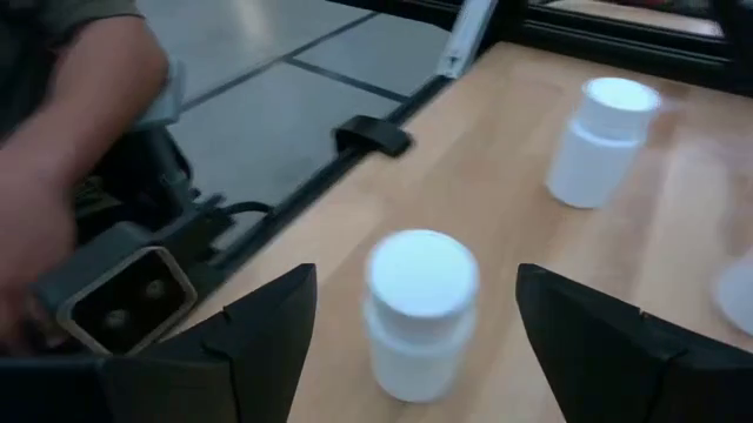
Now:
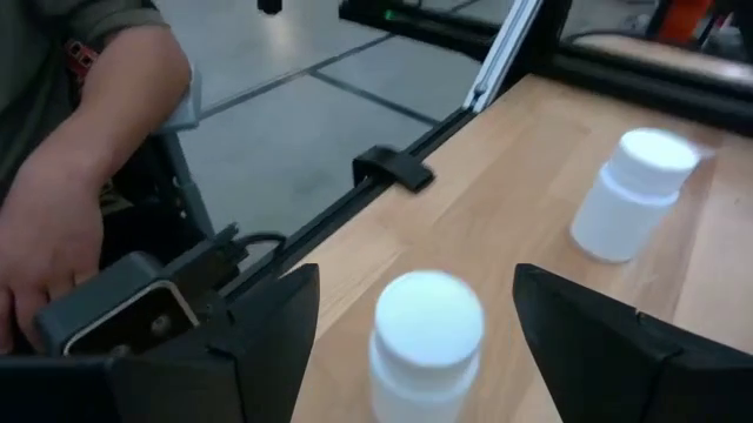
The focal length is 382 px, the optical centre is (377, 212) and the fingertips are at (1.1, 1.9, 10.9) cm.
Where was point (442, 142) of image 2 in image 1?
[421, 109]
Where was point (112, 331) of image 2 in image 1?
[108, 298]
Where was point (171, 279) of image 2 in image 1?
[162, 243]
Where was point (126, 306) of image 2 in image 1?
[119, 271]
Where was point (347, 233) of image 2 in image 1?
[332, 200]
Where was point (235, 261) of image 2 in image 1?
[225, 230]
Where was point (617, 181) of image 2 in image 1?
[585, 128]
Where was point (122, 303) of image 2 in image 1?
[115, 268]
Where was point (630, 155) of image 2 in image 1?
[597, 101]
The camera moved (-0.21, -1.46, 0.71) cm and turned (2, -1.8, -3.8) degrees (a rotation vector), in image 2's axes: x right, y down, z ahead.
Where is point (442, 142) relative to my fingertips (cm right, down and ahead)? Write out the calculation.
Same point in image 1: (421, 109)
Lens distortion: small
Corrected for the turn = (421, 109) rotated by (-2, 1.8, 3.8) degrees = (439, 126)
Parallax in y = 126 - 142 = -16 px
Pixels from centre = 126 - 212 = -86 px
Depth = (focal length * move down - pixels from centre * move ahead) / parallax = (382 * (-1.46) - (-86) * 0.71) / (-16) = (-557.72 - (-61.06)) / (-16) = -496.66 / (-16) = 31.0 cm
Right of the camera = (x - centre x) * depth / focal length = (442 - 377) * 31.0 / 382 = 5.3 cm
Down from the camera = (y - centre y) * depth / focal length = (142 - 212) * 31.0 / 382 = -5.7 cm
From the fingertips = (right, down, depth) - fingertips = (5.3, -5.7, 31.0) - (1.1, 1.9, 10.9) = (4.2, -7.6, 20.1) cm
Between the fingers? no
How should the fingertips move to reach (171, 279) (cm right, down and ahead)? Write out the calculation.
Same point in image 1: (162, 243)
Lens distortion: small
Corrected for the turn = (162, 243) rotated by (-2, 1.8, 3.8) degrees = (175, 242)
Parallax in y = 242 - 279 = -37 px
Pixels from centre = 242 - 212 = 30 px
Depth = (focal length * move down - pixels from centre * move ahead) / parallax = (382 * (-1.46) - 30 * 0.71) / (-37) = (-557.72 - 21.3) / (-37) = -579.02 / (-37) = 15.6 cm
Right of the camera = (x - centre x) * depth / focal length = (171 - 377) * 15.6 / 382 = -8.4 cm
Down from the camera = (y - centre y) * depth / focal length = (279 - 212) * 15.6 / 382 = 2.7 cm
From the fingertips = (right, down, depth) - fingertips = (-8.4, 2.7, 15.6) - (1.1, 1.9, 10.9) = (-9.5, 0.8, 4.7) cm
Between the fingers? no
